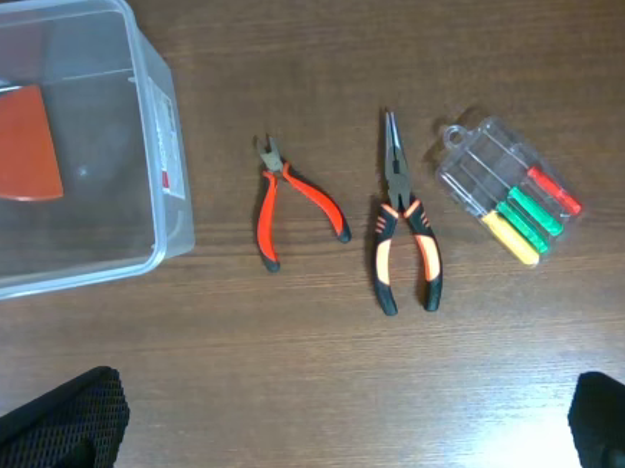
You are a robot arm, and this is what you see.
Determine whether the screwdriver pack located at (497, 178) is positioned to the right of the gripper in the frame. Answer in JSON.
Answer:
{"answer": true}
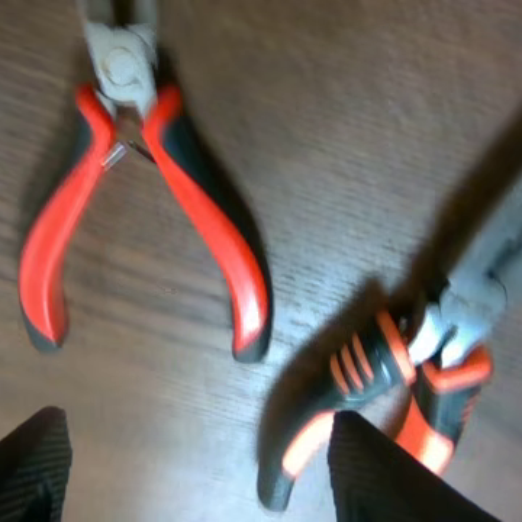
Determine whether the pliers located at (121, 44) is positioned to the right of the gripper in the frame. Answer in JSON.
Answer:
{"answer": false}
